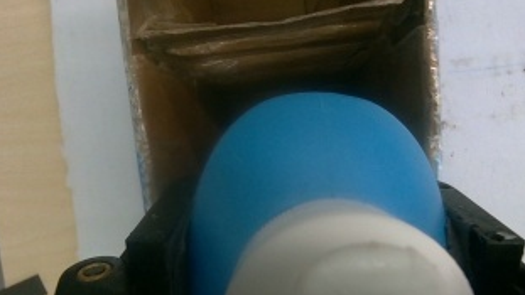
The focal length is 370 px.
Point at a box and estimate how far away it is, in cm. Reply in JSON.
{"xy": [345, 42], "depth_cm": 16.7}
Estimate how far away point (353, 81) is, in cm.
22.3
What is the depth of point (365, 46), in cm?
17.0
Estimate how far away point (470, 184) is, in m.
0.29
